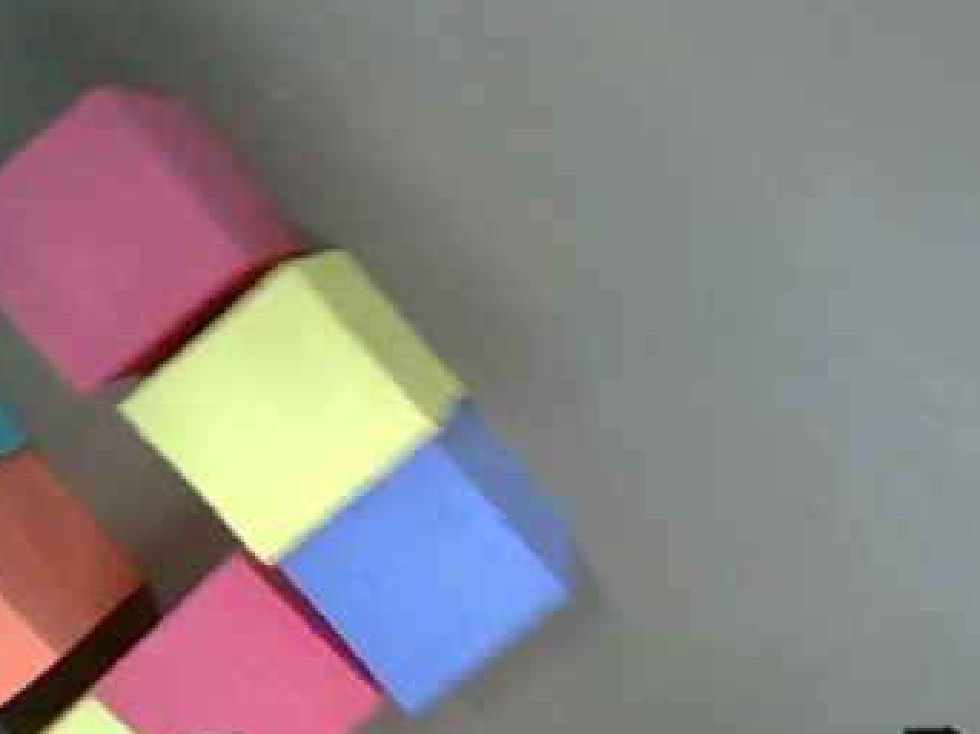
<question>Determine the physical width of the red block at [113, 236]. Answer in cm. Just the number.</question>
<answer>7.7</answer>
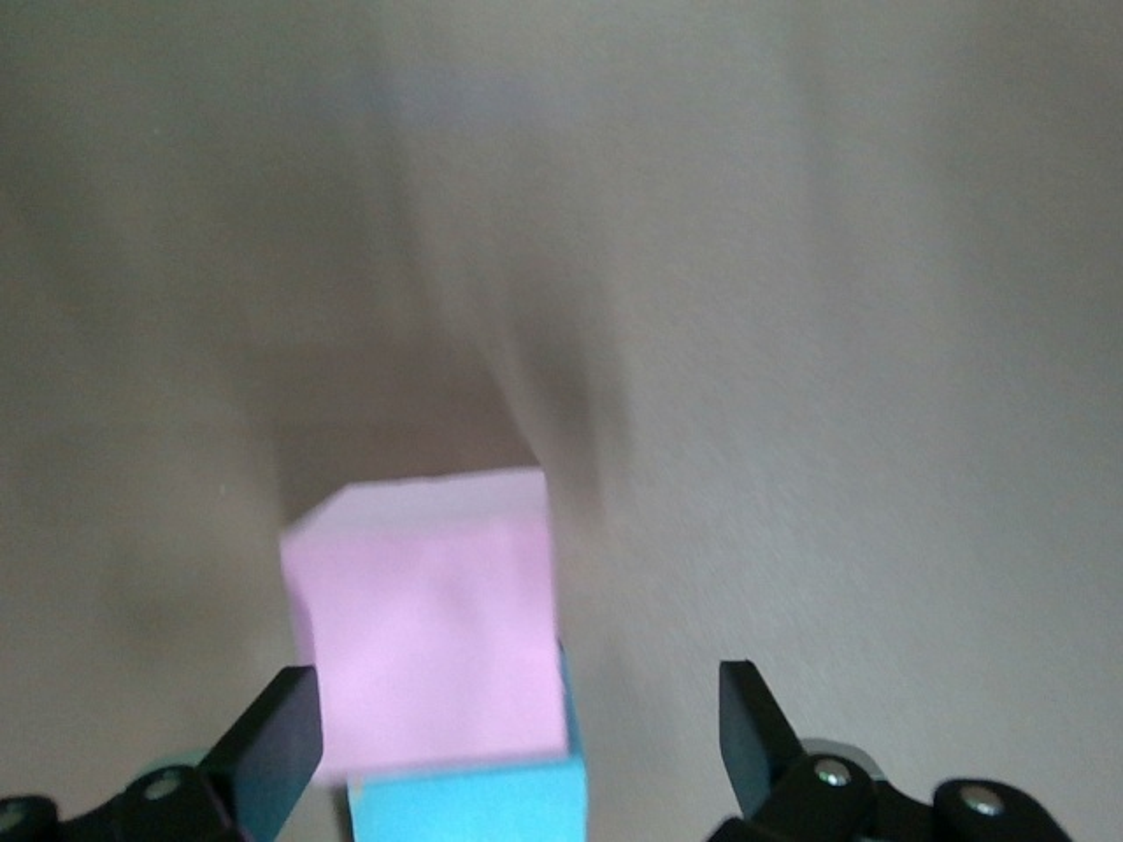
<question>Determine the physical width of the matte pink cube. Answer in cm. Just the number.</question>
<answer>5.9</answer>
